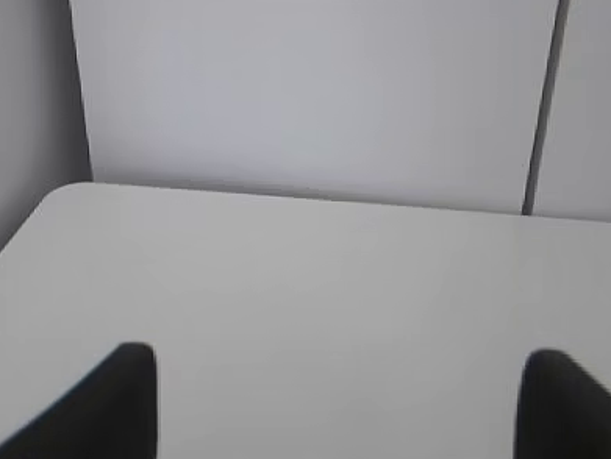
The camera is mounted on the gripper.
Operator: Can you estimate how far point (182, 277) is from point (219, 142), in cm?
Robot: Approx. 15.3 centimetres.
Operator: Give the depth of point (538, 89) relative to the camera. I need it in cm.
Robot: Approx. 60.6 centimetres.
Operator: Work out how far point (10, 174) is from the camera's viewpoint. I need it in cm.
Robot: Approx. 65.2 centimetres.
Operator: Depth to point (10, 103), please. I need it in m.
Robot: Approx. 0.634 metres.
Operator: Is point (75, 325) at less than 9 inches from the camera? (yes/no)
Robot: No.
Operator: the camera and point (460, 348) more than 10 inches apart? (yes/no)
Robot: Yes.
